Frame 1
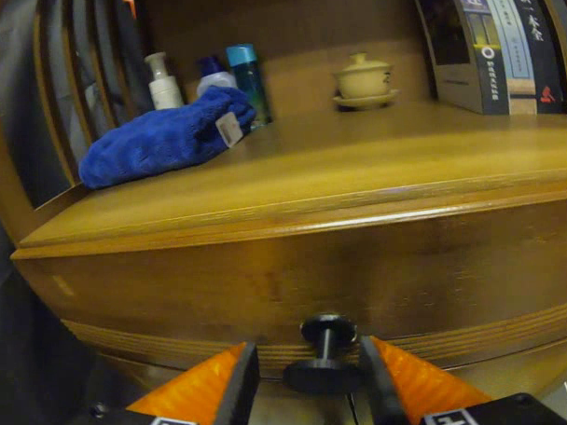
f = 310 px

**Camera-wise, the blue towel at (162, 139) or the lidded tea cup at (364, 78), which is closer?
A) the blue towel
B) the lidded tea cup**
A

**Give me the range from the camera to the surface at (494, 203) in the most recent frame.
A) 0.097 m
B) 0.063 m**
A

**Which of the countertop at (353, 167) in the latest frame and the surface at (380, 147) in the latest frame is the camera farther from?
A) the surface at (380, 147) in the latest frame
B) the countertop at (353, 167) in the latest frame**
A

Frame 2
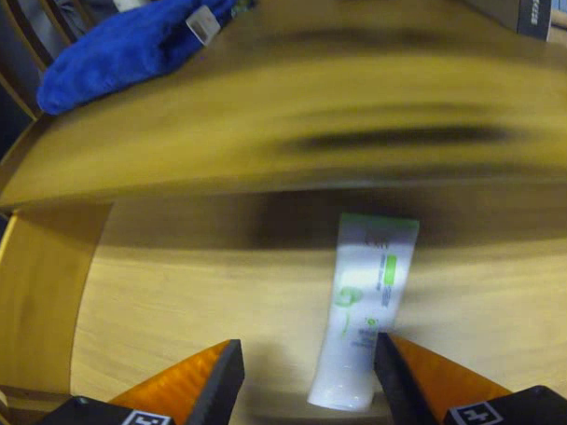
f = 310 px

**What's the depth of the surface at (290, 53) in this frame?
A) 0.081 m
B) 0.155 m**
B

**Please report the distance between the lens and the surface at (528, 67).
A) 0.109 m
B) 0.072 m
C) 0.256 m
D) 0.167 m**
A

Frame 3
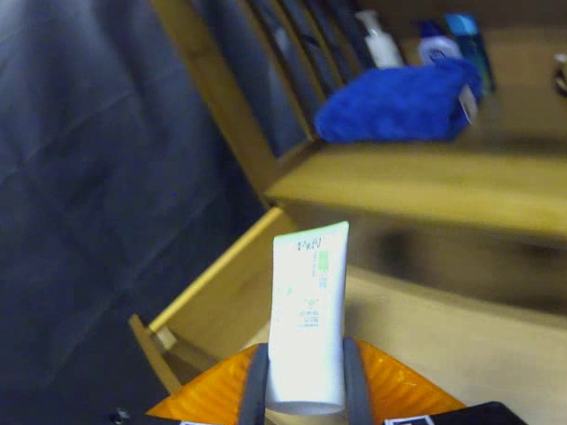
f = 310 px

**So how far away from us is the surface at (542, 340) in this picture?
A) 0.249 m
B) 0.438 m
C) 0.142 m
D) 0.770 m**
C

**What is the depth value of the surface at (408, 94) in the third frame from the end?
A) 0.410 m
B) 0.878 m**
A

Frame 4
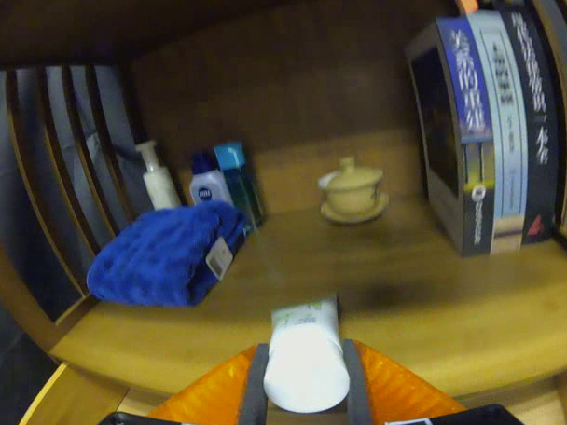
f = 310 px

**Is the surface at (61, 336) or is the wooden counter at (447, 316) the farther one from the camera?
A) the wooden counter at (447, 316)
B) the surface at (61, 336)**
B

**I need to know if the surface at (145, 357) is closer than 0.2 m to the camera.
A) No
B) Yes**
A

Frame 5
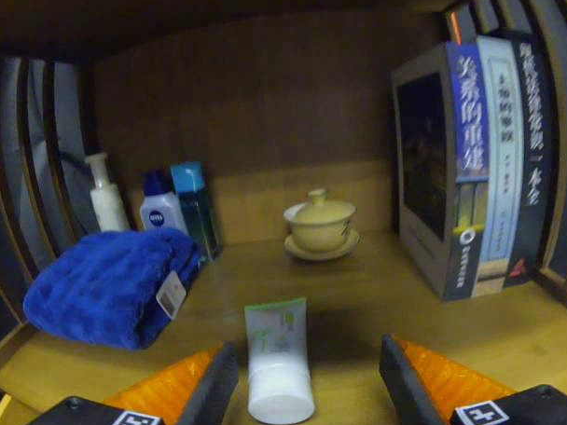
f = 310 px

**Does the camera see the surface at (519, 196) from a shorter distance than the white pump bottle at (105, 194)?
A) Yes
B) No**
A

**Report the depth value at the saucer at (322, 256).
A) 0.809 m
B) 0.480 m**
B

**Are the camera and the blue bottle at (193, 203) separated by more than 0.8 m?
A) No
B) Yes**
A

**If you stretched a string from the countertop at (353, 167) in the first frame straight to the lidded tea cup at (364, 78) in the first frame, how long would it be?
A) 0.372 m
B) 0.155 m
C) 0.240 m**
C

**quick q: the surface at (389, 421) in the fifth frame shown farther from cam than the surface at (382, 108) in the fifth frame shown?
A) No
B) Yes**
A

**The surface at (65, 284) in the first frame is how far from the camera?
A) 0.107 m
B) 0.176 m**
B

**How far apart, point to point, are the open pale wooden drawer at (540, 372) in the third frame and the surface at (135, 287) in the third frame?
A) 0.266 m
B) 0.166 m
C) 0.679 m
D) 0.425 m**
C

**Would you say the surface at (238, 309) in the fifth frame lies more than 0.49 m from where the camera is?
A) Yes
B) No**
B

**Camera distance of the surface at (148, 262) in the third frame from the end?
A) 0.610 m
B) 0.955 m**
A

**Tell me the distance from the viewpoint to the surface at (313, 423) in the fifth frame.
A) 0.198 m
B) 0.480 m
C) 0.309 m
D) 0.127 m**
A

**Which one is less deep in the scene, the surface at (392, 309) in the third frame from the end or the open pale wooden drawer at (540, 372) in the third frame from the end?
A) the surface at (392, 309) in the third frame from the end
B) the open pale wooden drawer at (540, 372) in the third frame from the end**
B

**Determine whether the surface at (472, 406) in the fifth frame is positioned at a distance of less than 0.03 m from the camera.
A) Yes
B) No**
B

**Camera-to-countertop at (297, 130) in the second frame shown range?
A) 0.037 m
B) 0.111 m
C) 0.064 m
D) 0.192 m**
B

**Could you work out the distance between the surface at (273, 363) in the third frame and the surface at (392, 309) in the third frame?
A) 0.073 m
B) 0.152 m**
B

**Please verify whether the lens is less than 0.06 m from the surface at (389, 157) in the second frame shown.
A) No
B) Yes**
A

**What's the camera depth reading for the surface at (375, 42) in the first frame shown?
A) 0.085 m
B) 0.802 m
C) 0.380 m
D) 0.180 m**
C

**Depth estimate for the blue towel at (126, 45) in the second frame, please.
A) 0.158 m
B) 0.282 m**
A

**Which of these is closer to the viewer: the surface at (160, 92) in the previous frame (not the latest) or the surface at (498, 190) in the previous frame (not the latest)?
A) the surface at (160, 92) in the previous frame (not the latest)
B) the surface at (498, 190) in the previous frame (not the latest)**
B

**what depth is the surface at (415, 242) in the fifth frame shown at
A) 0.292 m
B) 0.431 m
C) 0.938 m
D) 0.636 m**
B

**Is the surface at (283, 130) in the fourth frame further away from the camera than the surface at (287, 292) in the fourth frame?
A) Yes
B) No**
A

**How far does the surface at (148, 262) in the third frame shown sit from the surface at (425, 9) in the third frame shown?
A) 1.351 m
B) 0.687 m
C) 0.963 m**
C

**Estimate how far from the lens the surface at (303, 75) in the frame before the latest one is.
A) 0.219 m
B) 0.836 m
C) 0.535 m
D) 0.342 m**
C

